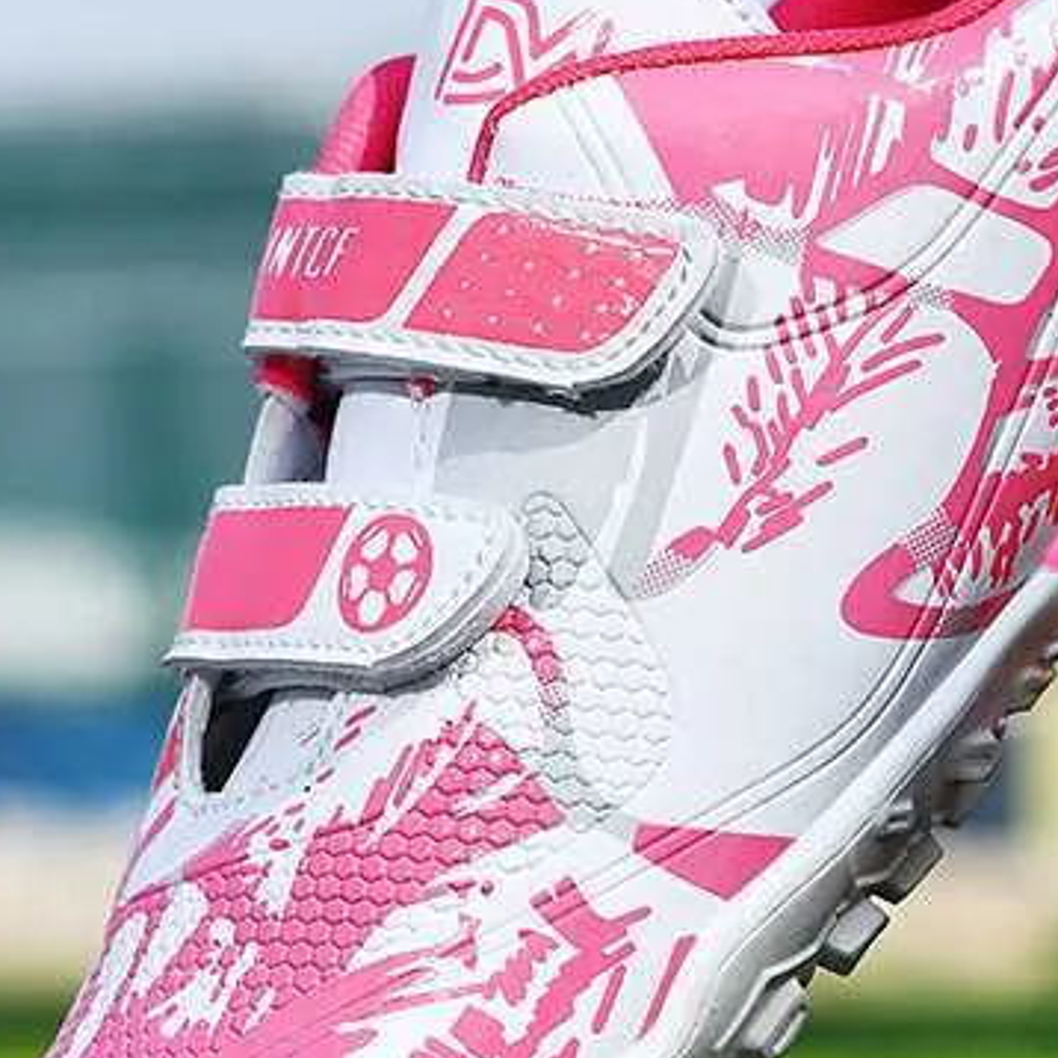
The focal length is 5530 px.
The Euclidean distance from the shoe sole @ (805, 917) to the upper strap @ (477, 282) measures 72 millimetres.
